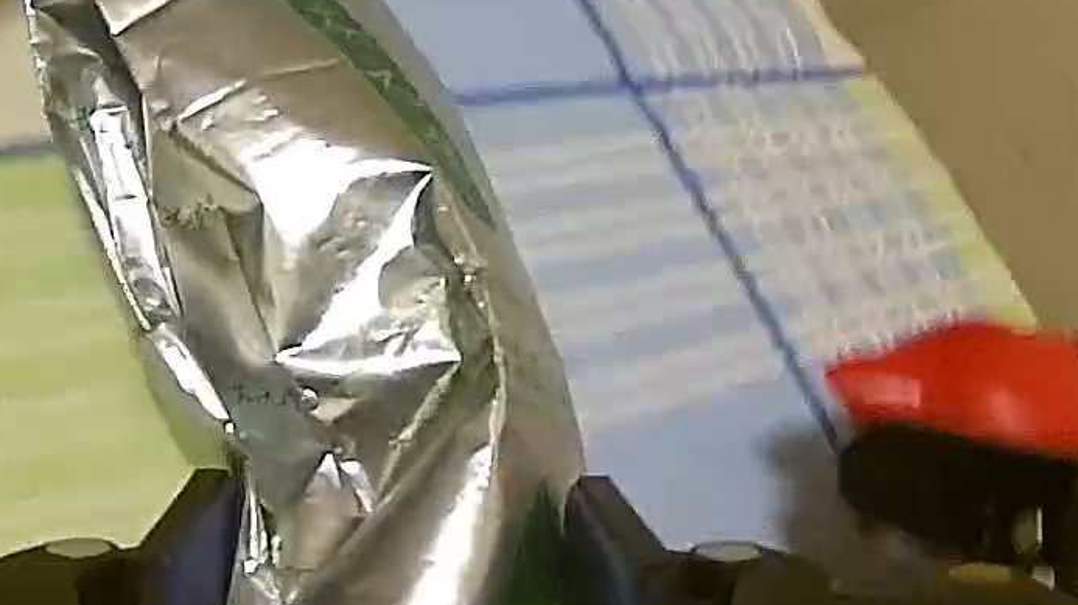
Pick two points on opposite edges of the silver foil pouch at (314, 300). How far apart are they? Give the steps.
Actual span ≈ 5.1 cm
Edge pixels: (148, 351), (510, 242)
Apparent span = √((510 - 148)² + (351 - 242)²) = 378 px
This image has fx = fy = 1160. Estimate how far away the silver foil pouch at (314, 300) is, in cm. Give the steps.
Depth = focal length · actual span / apparent span = 1160 · 5.1 / 378 = 15.7 cm
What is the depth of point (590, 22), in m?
0.279
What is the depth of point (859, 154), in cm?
28.6
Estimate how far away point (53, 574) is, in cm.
9.6
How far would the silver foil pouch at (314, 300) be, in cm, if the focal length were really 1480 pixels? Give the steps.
Depth = focal length · actual span / apparent span = 1480 · 5.1 / 378 = 20.0 cm
